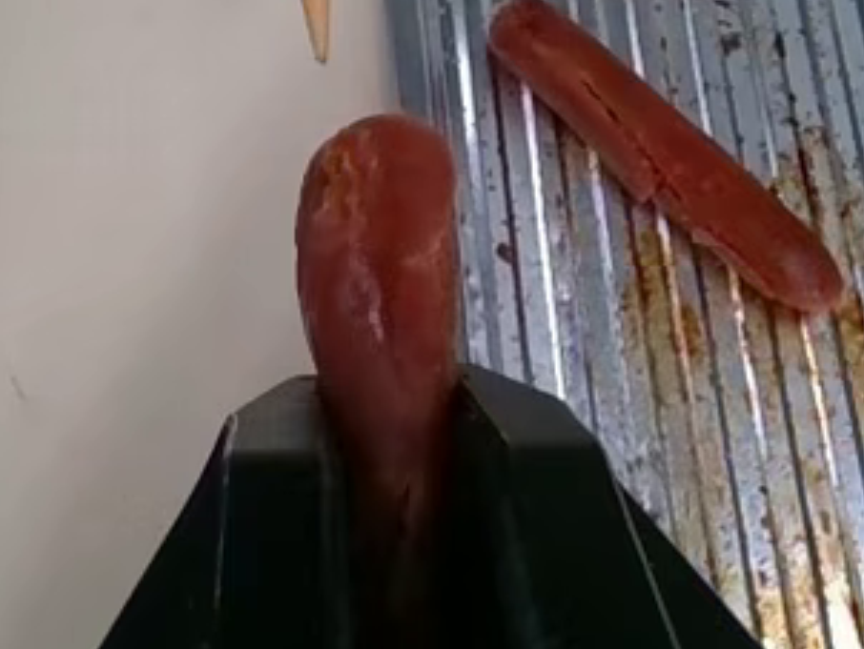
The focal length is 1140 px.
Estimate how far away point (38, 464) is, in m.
0.250
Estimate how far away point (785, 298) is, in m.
0.220
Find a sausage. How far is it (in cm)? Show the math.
Pixel: (670, 167)
Edge pixels: (495, 15), (830, 305)
Apparent span = √((830 − 495)² + (305 − 15)²) = 443 px
True span ≈ 9.1 cm
Depth = focal length × true span / apparent span = 1140 × 9.1 / 443 = 23.4 cm
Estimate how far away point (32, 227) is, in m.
0.265
